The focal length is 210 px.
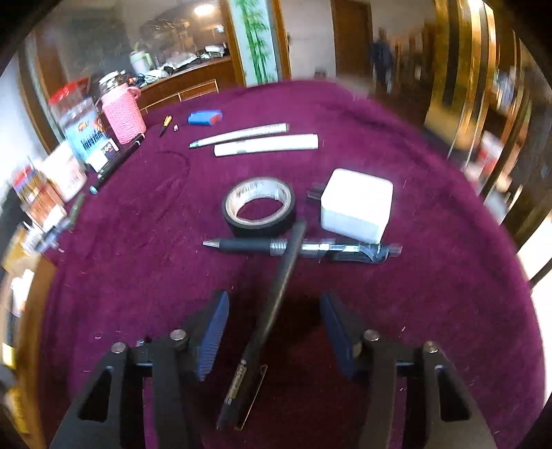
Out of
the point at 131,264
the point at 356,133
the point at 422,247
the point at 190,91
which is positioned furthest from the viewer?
the point at 190,91

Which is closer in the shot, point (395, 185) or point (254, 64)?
point (395, 185)

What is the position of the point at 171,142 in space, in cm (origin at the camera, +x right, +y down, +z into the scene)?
(-17.4, -16.5, 31.0)

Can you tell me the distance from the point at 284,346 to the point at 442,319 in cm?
10.6

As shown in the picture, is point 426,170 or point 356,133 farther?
point 356,133

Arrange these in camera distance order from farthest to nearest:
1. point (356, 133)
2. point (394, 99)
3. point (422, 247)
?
point (394, 99) > point (356, 133) > point (422, 247)

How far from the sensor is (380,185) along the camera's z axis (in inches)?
5.76

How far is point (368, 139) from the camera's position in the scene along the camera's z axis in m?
0.235

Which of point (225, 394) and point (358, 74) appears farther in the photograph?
point (358, 74)

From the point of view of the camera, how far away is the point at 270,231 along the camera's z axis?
14.8 cm

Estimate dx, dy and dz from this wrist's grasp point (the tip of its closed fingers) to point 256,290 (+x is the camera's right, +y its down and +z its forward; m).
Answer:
(-0.012, -0.002, 0.007)

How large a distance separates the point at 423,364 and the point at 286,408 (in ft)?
0.249

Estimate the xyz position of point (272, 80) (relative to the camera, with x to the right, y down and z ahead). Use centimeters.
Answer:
(0.0, -94.6, 101.9)

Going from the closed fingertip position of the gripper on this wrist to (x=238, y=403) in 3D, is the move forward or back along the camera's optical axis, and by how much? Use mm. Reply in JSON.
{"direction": "back", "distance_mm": 45}

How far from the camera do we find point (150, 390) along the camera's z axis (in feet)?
0.311

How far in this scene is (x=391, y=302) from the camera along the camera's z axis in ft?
0.380

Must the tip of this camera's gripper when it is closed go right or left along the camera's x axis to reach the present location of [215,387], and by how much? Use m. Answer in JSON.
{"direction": "left", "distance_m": 0.035}

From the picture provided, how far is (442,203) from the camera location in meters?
0.155

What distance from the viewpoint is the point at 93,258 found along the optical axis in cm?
17.5

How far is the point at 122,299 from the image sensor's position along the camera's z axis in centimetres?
14.2

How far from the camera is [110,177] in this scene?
0.287 m

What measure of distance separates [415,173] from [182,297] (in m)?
0.251

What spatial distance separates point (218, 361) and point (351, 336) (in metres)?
0.081

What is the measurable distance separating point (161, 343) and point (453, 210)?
24.0 centimetres

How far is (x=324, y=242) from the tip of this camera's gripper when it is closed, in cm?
4.9

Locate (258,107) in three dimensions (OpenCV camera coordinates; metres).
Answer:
(-0.027, -0.248, 0.347)

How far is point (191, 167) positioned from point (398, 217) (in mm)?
236
